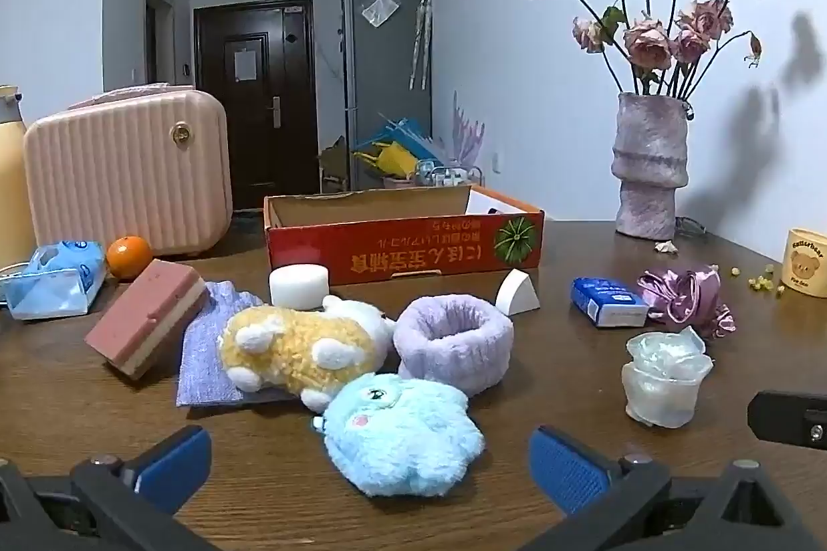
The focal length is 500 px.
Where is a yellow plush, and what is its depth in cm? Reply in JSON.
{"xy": [305, 354], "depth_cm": 30.6}
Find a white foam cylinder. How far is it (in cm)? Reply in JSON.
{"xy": [298, 287], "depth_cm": 49.2}
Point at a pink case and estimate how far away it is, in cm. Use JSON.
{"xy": [112, 166], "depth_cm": 61.5}
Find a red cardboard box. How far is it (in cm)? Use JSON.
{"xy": [372, 235], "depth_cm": 54.6}
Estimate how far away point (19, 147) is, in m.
0.612
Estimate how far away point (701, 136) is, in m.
0.811
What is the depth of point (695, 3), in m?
0.510
